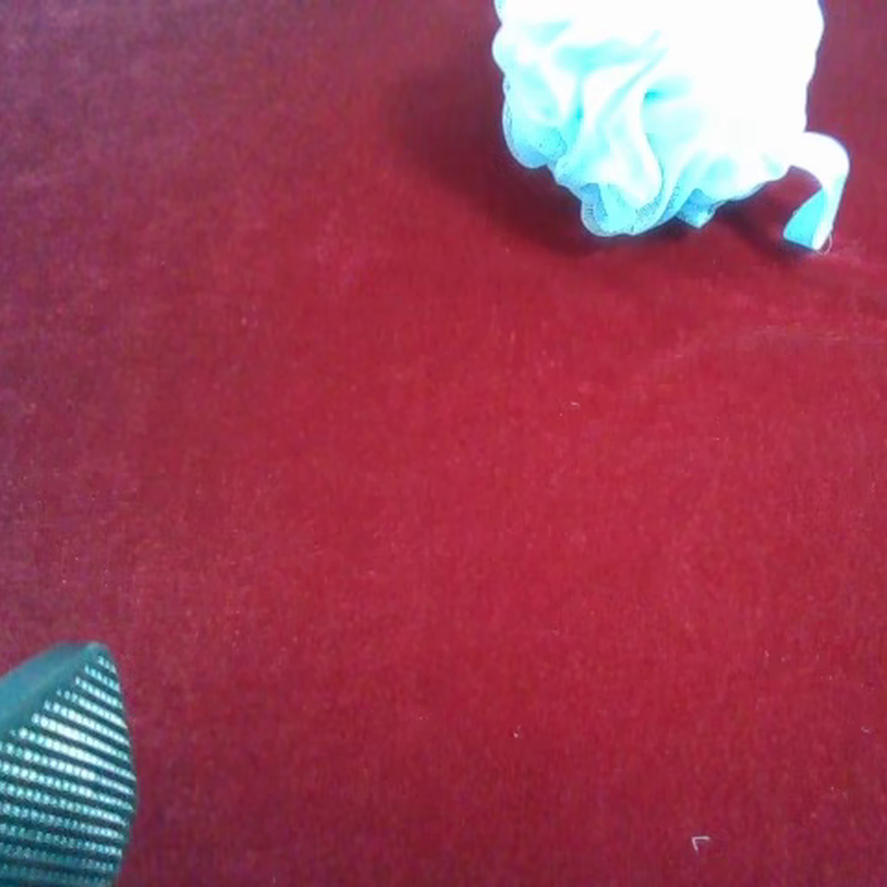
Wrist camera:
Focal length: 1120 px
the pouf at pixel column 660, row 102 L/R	right
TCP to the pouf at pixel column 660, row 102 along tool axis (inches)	14.4
